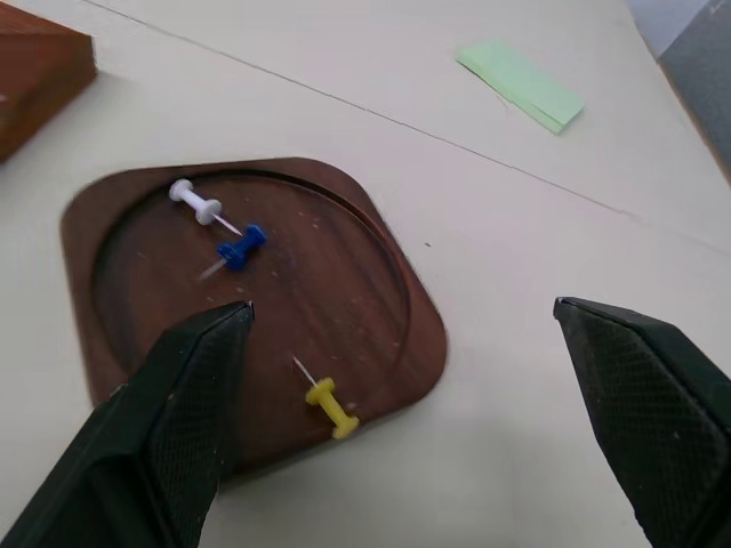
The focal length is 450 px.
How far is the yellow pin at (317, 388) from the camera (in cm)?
12.5
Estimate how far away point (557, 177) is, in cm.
24.8
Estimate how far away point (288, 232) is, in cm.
15.4
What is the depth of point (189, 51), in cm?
20.1
